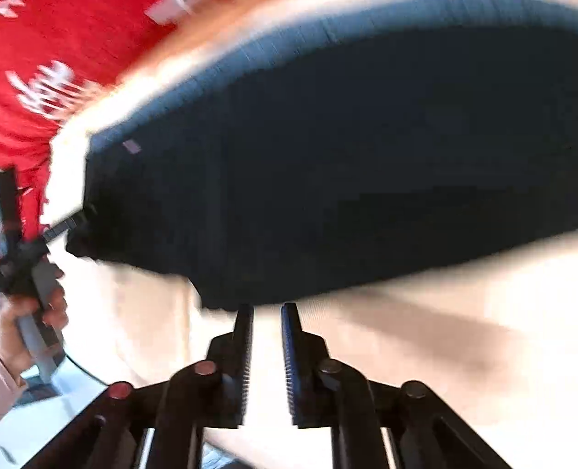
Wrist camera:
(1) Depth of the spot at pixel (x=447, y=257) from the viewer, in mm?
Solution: about 156 mm
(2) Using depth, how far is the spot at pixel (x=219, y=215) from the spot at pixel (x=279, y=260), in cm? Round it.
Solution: about 7 cm
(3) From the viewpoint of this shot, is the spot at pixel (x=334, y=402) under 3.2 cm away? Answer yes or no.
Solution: no
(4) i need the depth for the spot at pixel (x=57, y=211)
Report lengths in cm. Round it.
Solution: about 49 cm
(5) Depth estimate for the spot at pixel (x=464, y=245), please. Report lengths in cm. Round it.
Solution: about 15 cm
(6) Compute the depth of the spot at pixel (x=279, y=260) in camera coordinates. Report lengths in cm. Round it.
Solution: about 21 cm
